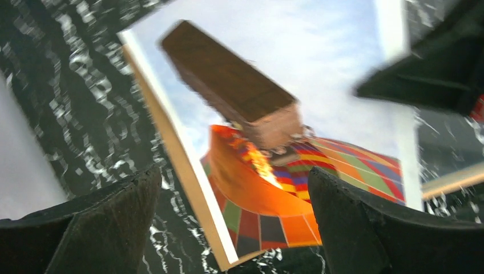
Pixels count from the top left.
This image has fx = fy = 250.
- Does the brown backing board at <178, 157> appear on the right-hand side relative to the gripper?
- no
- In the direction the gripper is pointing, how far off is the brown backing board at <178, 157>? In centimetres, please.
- 15.4 centimetres
